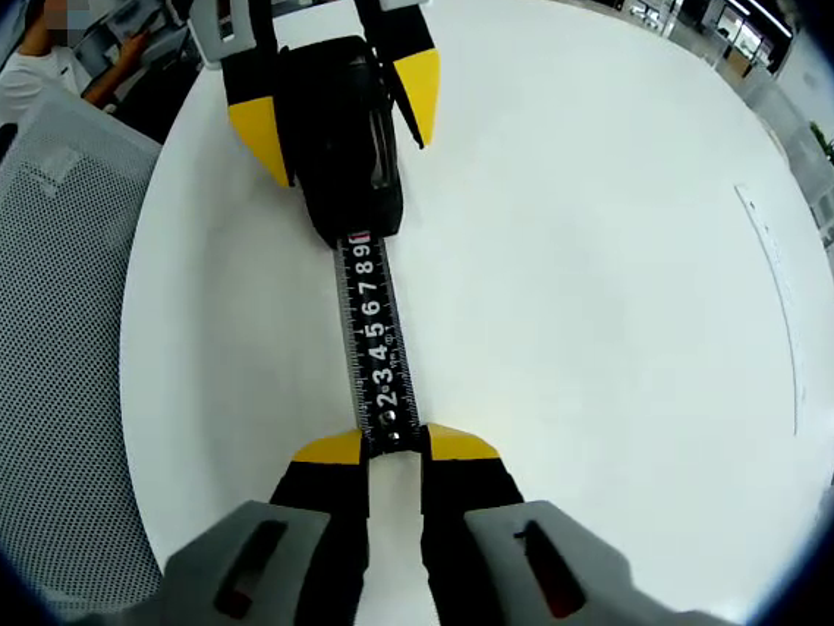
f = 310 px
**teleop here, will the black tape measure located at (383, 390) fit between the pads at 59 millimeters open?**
yes

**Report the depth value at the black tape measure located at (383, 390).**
approximately 12 centimeters

